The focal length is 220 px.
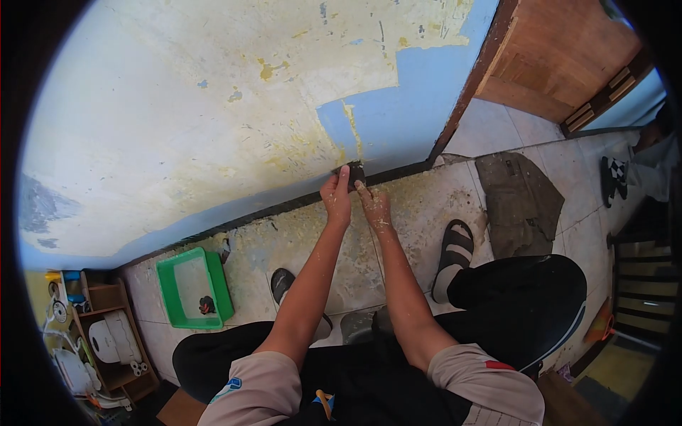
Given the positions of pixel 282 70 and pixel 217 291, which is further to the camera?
pixel 217 291

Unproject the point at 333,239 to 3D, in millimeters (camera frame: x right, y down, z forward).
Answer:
(-42, 53, 462)

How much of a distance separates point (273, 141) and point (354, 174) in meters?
0.229

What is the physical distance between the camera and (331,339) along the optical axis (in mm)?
673

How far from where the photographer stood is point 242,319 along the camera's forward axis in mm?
719

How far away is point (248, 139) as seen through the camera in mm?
278

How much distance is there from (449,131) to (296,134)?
1.113 feet

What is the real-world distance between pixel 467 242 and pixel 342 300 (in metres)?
0.447

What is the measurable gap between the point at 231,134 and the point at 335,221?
0.286m

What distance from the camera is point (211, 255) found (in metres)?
0.691

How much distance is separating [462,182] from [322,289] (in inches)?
22.77

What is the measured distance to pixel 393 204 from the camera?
0.701 metres

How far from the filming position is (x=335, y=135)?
346 millimetres

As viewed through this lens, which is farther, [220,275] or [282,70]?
[220,275]

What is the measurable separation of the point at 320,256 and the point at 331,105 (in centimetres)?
29.0

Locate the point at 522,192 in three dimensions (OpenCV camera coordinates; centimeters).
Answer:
(63.2, -8.2, 63.2)

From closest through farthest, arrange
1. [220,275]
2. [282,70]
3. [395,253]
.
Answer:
[282,70], [395,253], [220,275]

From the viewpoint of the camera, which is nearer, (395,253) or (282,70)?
(282,70)

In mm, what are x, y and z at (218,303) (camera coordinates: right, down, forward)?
(-474, 315, 616)

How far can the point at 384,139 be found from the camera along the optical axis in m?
0.409

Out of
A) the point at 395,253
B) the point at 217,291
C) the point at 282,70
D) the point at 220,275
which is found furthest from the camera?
the point at 220,275

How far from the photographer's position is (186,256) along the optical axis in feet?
2.099

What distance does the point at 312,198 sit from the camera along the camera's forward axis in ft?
2.266
